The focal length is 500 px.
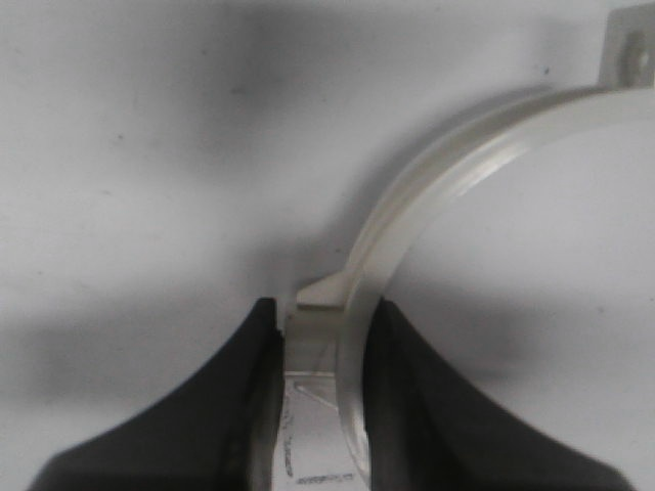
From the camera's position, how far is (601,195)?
0.467 ft

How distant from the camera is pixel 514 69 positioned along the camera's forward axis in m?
0.13

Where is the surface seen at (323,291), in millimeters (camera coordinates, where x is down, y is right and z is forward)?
(17, -1, 124)

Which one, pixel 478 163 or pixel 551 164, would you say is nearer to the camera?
pixel 478 163

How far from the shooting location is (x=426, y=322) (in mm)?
139

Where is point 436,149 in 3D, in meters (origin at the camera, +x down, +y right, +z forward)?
(-0.018, 0.027, 0.124)

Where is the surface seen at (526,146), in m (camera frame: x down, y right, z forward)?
(-0.017, 0.045, 0.115)

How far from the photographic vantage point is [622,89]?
115 millimetres

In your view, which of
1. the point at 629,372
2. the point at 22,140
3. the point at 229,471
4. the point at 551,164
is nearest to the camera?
the point at 229,471

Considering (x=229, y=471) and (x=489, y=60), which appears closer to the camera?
(x=229, y=471)

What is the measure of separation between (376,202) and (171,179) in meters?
0.05

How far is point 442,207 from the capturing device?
0.12m

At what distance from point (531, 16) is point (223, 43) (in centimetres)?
7.7

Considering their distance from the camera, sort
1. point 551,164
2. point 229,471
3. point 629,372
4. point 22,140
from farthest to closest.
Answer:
point 629,372 → point 551,164 → point 22,140 → point 229,471

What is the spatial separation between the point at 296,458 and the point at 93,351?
2.45 inches

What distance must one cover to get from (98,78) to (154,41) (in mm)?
15

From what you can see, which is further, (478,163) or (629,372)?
(629,372)

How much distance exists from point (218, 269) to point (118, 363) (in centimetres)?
3.4

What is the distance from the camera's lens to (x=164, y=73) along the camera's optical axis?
11.4 cm

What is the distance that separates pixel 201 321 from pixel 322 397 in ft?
0.12

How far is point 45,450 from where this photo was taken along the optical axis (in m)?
0.13

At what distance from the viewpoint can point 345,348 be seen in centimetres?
11.9

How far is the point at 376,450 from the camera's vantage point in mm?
107
